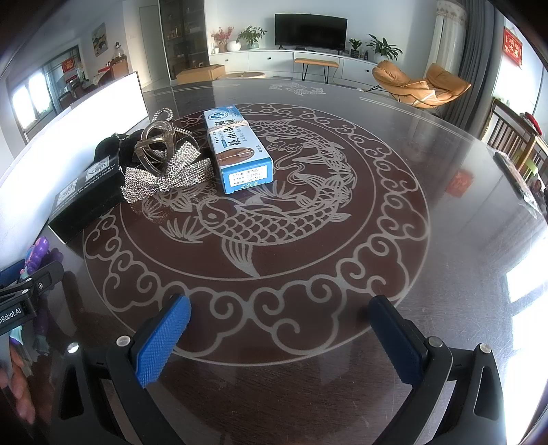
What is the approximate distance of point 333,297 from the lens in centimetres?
11.6

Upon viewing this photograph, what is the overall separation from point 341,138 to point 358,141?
0.068ft

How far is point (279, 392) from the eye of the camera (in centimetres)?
8.6

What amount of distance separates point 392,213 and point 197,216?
15.6 centimetres

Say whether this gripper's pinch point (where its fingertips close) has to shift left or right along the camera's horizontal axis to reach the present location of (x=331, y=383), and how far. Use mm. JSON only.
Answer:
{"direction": "right", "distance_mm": 27}

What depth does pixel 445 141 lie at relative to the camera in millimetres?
260

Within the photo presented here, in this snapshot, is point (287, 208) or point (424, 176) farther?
point (424, 176)

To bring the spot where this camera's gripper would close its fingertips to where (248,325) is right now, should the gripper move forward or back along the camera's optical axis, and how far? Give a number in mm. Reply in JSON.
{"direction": "back", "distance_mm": 22}

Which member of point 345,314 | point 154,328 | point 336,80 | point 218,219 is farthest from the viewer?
point 336,80

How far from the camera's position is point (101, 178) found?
5.39 inches

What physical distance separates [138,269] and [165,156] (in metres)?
0.09

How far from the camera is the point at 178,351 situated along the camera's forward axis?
9.6 cm

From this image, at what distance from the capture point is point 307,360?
96 mm

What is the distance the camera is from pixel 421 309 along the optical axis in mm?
108

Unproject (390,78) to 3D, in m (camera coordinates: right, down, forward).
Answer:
(0.990, -1.362, 1.259)

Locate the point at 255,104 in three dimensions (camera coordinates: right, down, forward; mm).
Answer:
(-35, -206, 287)

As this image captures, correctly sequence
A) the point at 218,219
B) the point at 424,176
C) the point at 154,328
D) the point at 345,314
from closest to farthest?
1. the point at 154,328
2. the point at 345,314
3. the point at 218,219
4. the point at 424,176

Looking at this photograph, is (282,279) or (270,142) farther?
(270,142)

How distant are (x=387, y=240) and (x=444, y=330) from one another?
0.08 metres

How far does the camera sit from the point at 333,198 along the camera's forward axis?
16.3cm

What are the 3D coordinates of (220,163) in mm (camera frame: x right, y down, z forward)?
(-44, -55, 153)

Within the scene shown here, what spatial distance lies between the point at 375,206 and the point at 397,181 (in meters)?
0.05

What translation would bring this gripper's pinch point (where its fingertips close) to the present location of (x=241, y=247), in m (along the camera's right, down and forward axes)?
(-0.025, -0.028, 0.007)

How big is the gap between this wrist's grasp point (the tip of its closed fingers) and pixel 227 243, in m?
0.05

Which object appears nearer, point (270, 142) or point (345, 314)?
point (345, 314)

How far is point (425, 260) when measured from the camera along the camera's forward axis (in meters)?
0.13

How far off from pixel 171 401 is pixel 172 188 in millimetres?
168
